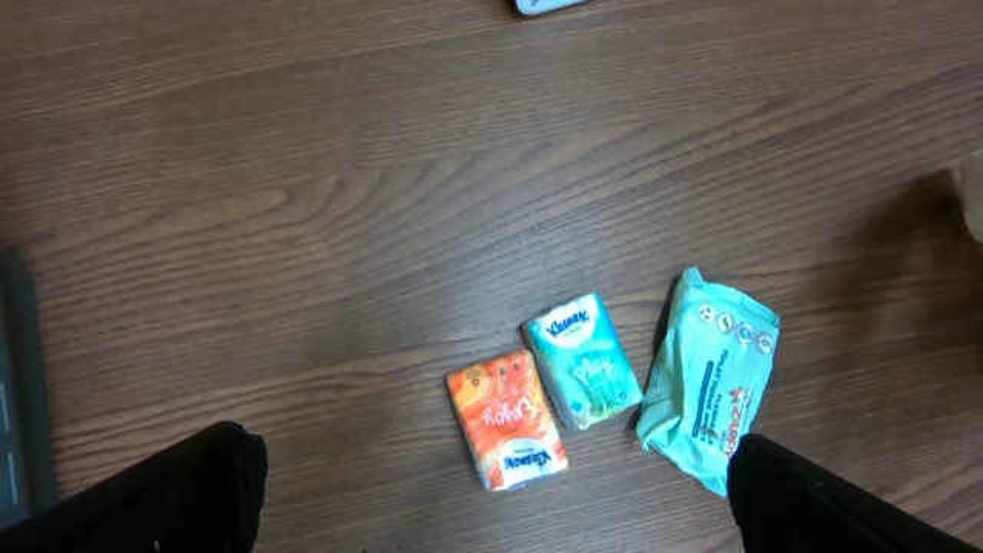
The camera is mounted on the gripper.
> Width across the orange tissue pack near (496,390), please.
2.0 in
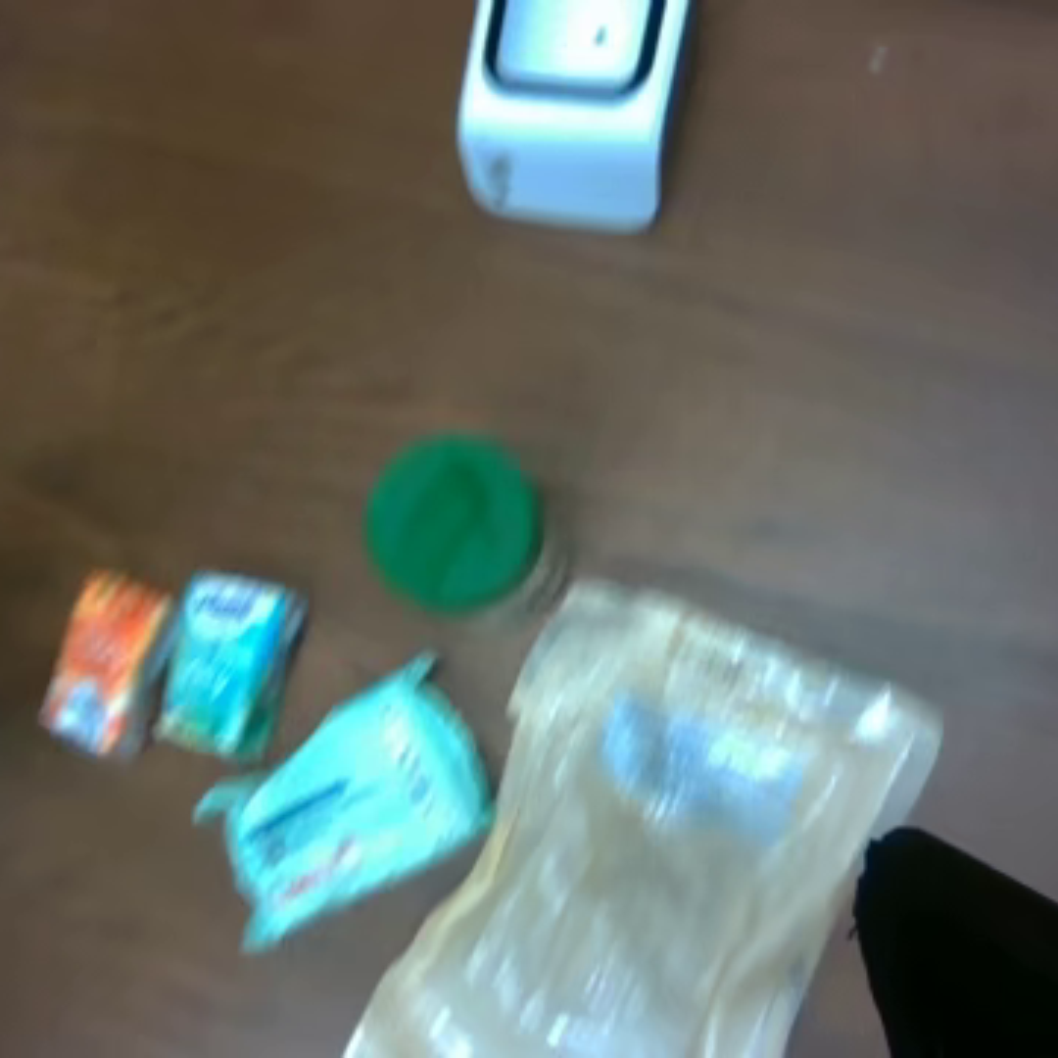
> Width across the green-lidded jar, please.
2.7 in
